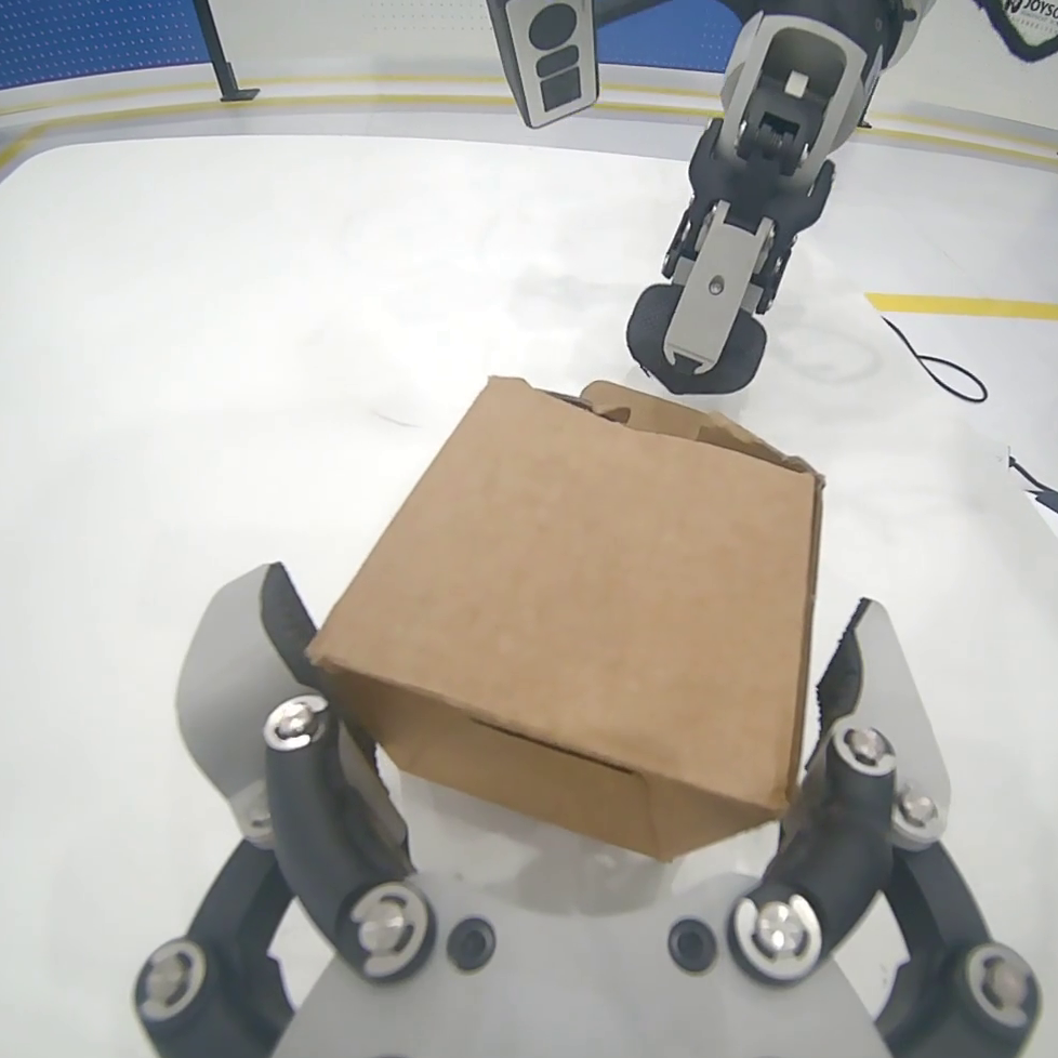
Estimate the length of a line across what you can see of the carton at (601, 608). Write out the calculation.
Actual size ≈ 8.0 cm
Edges: (382, 534), (808, 678)
Size in pixels = sqrt((808 - 382)^2 + (678 - 534)^2) = 450 px
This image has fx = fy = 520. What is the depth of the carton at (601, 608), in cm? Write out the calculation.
Depth = focal length * actual size / size in pixels = 520 * 8.0 / 450 = 9.2 cm
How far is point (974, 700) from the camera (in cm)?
18.4
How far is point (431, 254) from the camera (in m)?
0.30
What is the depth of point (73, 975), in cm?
11.1
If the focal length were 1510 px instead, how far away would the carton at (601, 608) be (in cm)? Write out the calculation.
Depth = focal length * actual size / size in pixels = 1510 * 8.0 / 450 = 26.8 cm
